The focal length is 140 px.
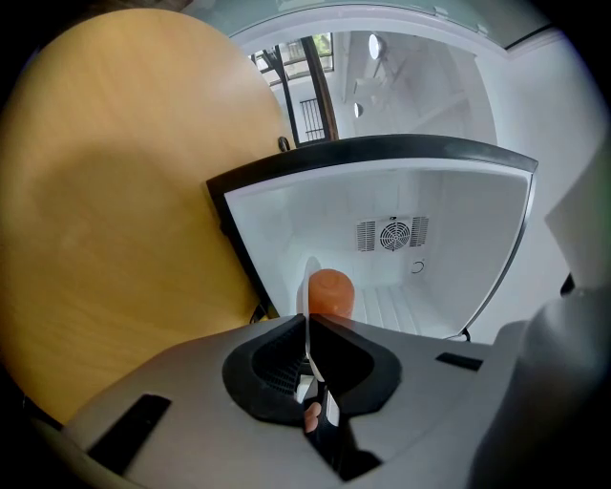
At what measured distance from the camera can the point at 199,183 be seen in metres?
0.152

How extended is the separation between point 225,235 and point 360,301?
0.385 m

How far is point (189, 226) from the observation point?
0.140 meters

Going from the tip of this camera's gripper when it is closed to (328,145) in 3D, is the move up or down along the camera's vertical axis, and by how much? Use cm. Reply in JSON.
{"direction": "up", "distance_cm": 13.5}

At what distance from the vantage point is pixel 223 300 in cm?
17.9

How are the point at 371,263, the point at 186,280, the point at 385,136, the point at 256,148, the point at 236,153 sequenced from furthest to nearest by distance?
the point at 371,263 > the point at 256,148 > the point at 236,153 > the point at 186,280 > the point at 385,136

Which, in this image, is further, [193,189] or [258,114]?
[258,114]

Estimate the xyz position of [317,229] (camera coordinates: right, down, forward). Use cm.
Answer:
(3.0, -3.4, 37.0)

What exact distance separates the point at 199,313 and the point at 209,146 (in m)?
0.227

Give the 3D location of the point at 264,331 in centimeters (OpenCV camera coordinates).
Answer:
(-2.5, 5.4, 7.7)

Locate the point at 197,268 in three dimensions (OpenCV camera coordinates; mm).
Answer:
(-129, 31, 145)

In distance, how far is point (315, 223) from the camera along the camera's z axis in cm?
36.3

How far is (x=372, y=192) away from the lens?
301 mm

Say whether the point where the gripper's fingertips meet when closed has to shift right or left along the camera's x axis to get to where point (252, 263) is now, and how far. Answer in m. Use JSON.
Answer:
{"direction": "left", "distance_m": 0.080}

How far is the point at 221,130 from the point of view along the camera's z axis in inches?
7.23

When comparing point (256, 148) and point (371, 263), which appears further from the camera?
point (371, 263)

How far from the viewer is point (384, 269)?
39.7 centimetres

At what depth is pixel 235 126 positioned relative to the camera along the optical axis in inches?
8.45

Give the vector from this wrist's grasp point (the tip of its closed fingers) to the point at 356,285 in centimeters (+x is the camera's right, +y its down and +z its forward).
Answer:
(15.6, 8.3, 33.0)

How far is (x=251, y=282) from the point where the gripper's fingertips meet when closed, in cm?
13.1

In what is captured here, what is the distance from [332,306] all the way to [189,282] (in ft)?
0.511

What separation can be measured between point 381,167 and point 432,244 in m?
0.372

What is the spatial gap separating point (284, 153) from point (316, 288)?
0.125m

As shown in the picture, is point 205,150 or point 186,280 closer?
point 186,280

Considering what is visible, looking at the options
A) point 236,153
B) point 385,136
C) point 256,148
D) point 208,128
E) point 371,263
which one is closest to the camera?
point 385,136

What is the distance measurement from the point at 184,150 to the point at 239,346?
0.694 ft

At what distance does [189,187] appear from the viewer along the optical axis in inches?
5.48
